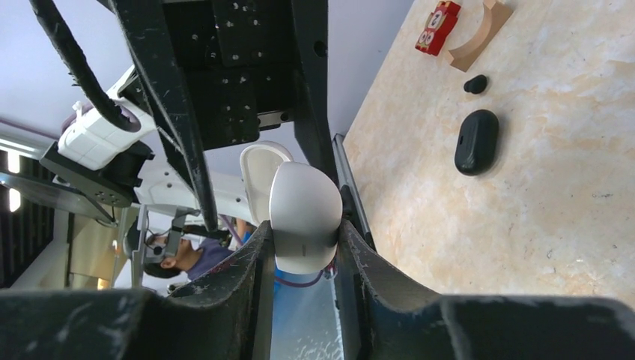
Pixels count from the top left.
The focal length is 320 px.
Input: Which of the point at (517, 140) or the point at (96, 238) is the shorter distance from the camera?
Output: the point at (517, 140)
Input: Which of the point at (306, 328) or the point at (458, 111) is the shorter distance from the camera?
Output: the point at (458, 111)
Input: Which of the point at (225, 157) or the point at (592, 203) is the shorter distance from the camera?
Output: the point at (592, 203)
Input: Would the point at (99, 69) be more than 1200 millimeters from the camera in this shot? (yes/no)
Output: no
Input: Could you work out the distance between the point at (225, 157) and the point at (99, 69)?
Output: ~320 millimeters
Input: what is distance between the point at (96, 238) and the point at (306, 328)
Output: ~4361 millimeters
